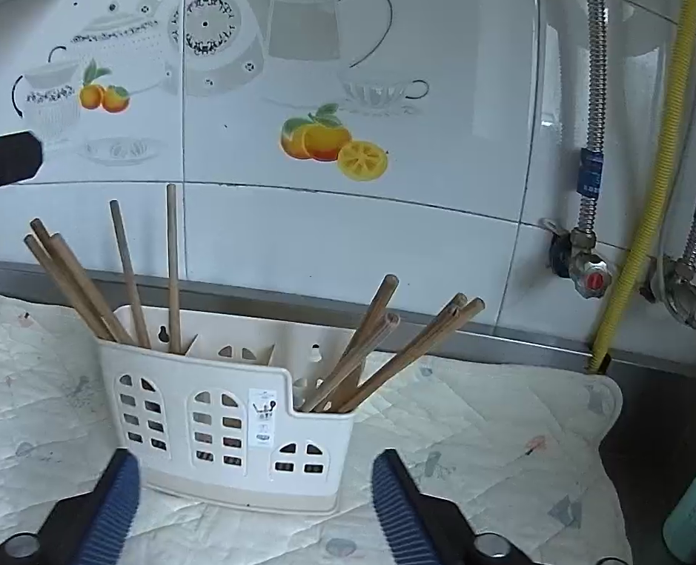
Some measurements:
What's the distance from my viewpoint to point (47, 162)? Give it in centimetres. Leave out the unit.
43.4
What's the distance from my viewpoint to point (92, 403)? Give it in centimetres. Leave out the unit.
41.4
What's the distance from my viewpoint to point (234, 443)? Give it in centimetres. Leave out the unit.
30.7
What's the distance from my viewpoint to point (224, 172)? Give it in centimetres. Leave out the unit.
42.8
